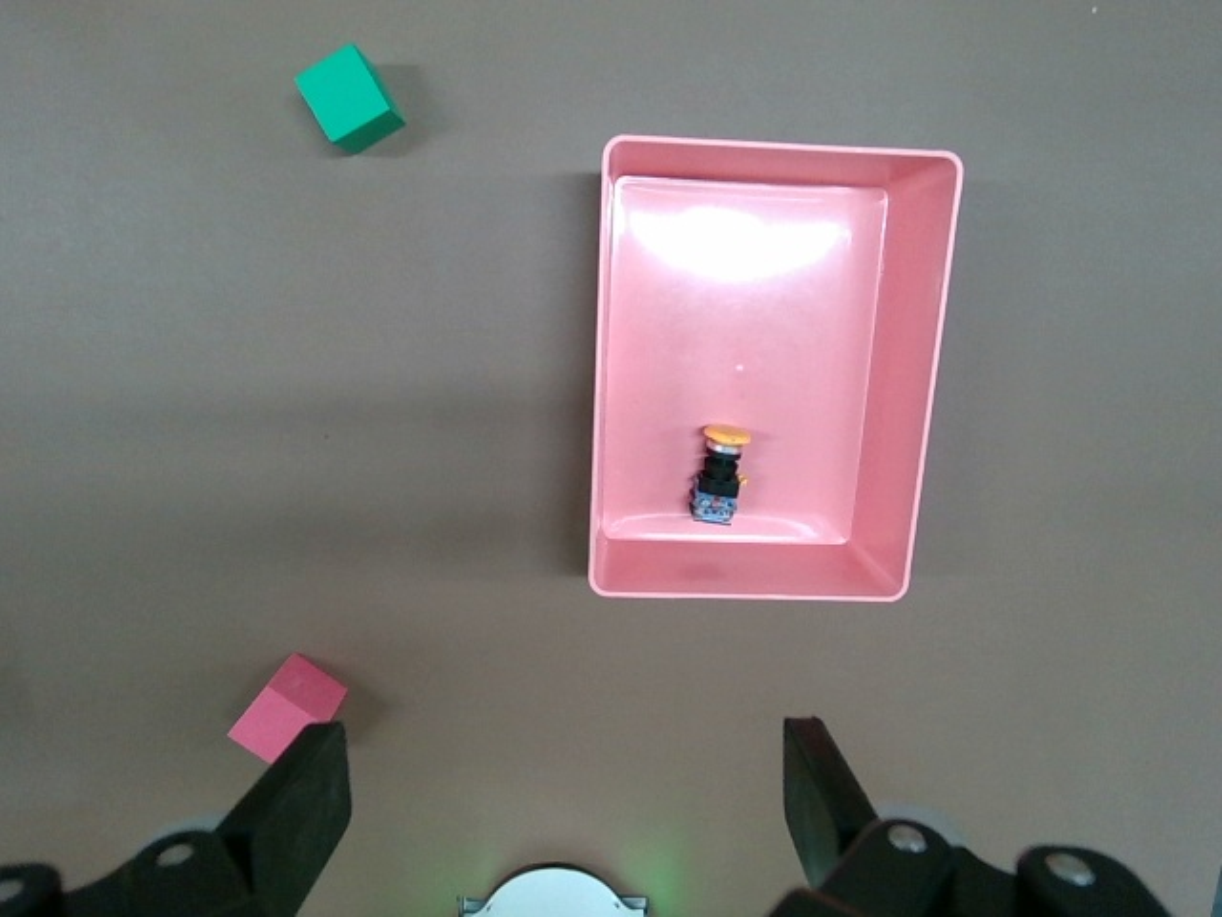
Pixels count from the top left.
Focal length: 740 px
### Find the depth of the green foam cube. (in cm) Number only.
51.3

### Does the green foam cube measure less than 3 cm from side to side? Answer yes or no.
No

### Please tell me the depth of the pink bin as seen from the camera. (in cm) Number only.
59.7

